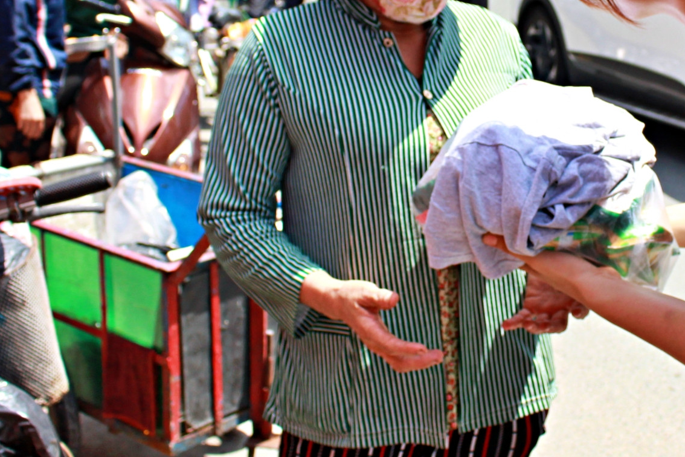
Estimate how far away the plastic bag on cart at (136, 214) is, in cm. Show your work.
Edge pixels: (140, 170), (140, 253)
Physical span ≈ 26.7 cm
Span in the image = 253 − 170 = 83 px
Focal length ≈ 1060 px
Distance from the camera = focal length × physical span / span in the image = 1060 × 26.7 / 83 = 341.0 cm
